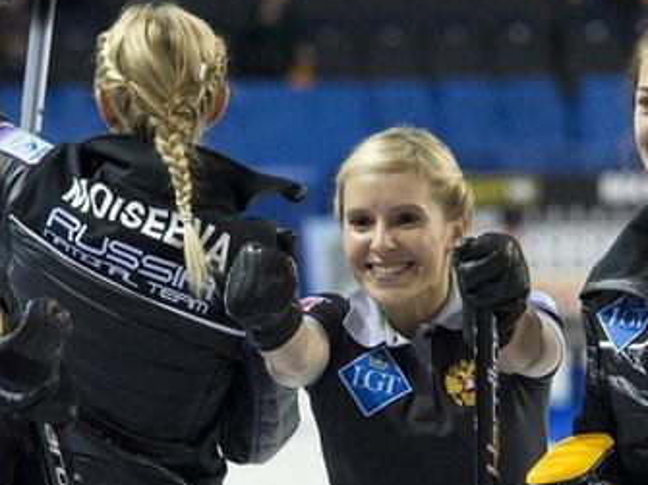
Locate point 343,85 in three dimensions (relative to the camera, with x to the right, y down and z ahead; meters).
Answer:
(0.13, -1.03, 24.06)

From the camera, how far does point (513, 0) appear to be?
2725cm

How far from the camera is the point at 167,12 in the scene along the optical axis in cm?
715

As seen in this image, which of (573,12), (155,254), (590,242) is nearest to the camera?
(155,254)

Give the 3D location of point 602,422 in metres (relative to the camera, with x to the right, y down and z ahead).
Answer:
(0.51, 0.33, 6.72)

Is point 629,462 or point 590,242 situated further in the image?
point 590,242

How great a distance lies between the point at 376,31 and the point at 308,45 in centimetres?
110

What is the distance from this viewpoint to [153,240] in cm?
696

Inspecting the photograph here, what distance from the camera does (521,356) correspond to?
7004mm

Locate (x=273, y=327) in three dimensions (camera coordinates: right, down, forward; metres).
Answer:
(-0.09, 0.15, 6.40)

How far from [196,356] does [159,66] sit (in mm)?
569

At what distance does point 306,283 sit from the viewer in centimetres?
2178

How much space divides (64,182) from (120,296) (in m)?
0.29

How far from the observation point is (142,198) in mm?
6996

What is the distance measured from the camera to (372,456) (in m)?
7.10

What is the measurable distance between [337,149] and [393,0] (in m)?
4.78

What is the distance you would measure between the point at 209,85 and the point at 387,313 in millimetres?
617

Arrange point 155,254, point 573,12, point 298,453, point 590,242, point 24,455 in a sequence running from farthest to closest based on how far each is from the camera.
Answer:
point 573,12 → point 590,242 → point 298,453 → point 155,254 → point 24,455

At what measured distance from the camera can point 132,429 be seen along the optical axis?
715cm

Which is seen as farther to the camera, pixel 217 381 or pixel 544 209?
pixel 544 209

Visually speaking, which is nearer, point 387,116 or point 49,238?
point 49,238

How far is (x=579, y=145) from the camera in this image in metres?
23.8

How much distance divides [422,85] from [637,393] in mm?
17911
